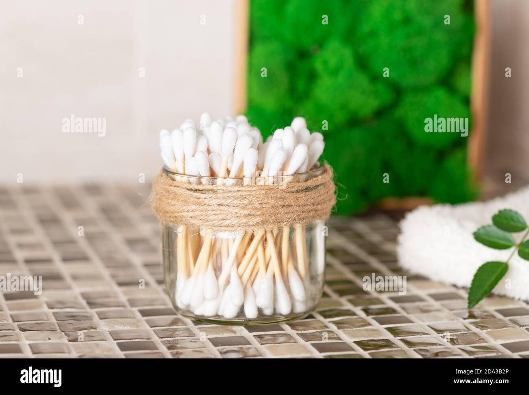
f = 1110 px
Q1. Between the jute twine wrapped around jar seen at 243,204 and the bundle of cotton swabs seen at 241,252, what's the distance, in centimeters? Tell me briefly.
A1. Roughly 2.3 cm.

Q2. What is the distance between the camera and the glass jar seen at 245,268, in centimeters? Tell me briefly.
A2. 47.7 cm, roughly.

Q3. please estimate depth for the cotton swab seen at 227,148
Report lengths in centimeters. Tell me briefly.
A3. Around 47.2 cm.

